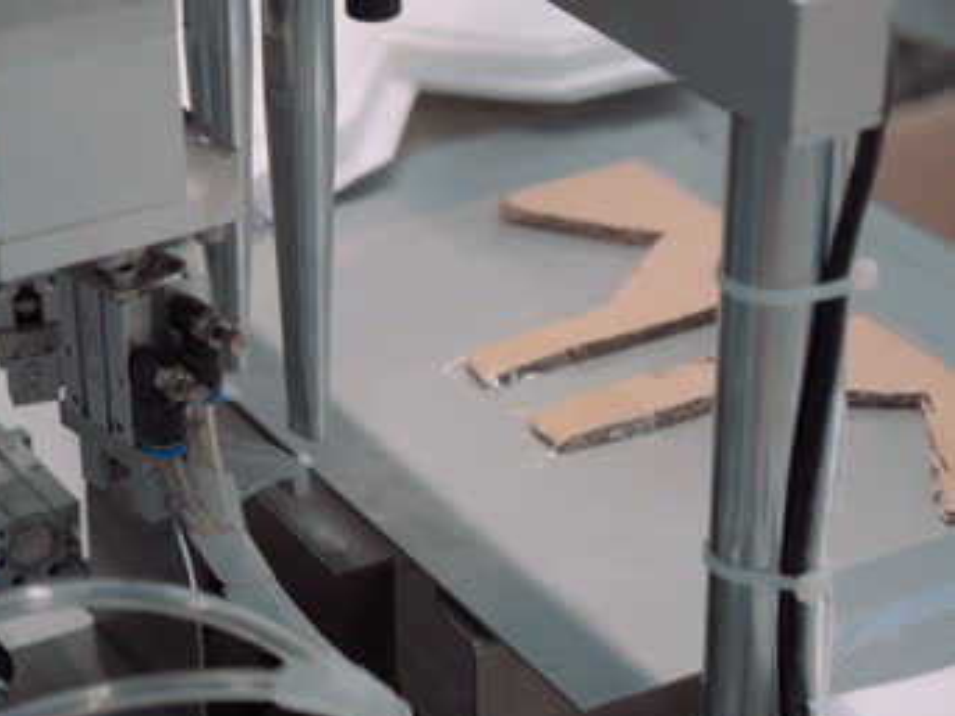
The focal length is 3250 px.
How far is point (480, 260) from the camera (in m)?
1.53
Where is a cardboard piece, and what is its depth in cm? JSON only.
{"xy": [644, 291], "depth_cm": 147.7}
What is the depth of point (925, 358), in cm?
140.5
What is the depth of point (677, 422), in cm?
138.3
